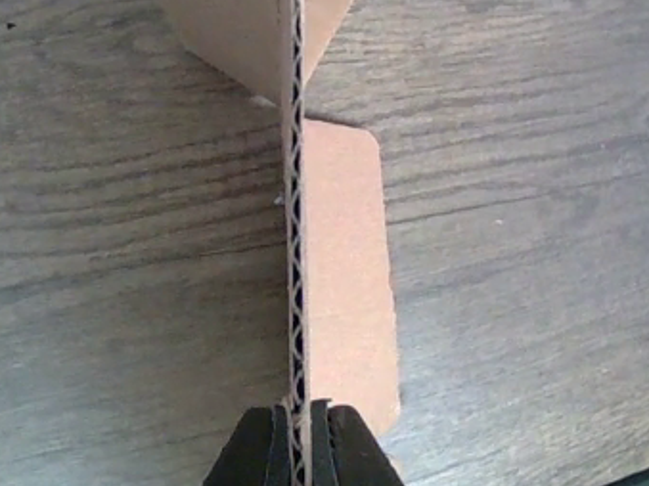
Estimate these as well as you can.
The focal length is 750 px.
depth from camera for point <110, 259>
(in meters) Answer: ~0.352 m
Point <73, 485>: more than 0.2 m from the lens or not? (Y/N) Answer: Y
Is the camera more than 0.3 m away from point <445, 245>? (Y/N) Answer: Y
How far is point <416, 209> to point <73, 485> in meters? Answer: ~0.220 m
